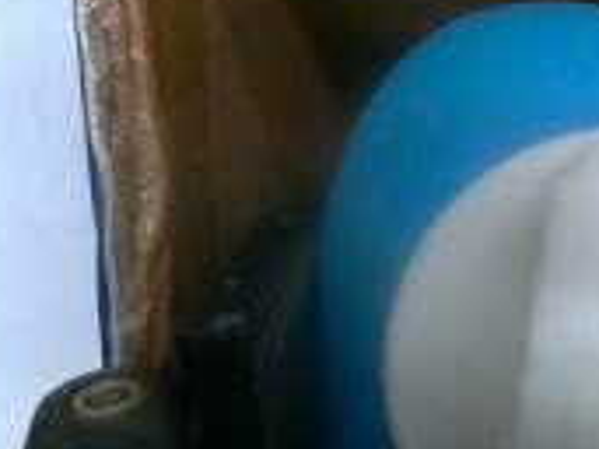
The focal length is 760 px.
Which one is more distant from the lens: pixel 590,177 or pixel 197,261?

pixel 197,261

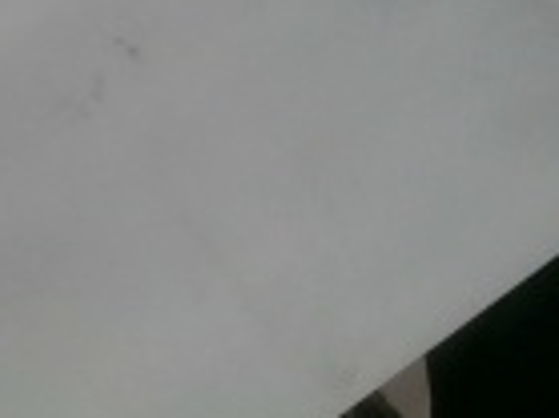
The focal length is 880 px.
Which one is more distant from the lens: pixel 158,14 or pixel 448,202?

pixel 448,202

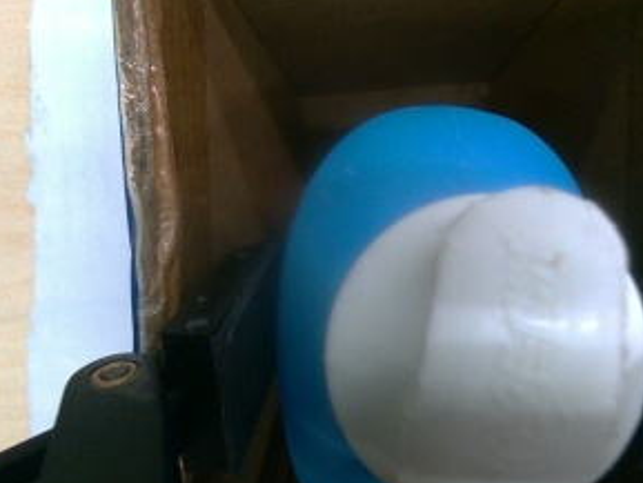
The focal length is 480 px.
Which one is more distant from the lens: pixel 495,3 or pixel 136,61?

pixel 495,3

